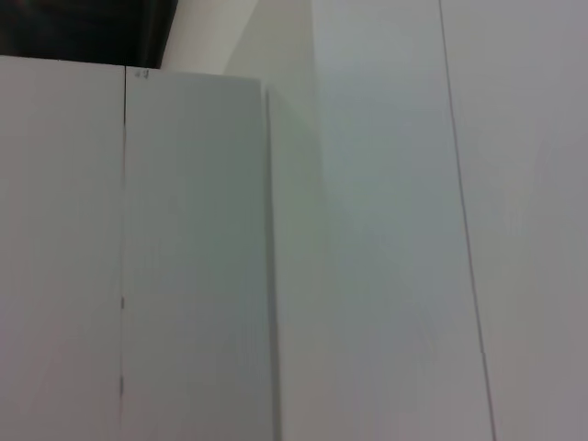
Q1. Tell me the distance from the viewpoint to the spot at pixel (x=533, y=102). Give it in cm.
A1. The depth is 60.2 cm.

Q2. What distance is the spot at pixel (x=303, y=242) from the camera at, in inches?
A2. About 51.1 in.

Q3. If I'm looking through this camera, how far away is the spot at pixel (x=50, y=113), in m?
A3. The depth is 1.427 m.

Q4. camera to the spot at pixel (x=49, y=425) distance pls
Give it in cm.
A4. Roughly 131.8 cm from the viewpoint.

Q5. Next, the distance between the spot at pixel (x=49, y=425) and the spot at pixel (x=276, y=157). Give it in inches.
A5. That's roughly 33.7 in.

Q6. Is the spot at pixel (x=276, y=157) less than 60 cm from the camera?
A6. No.

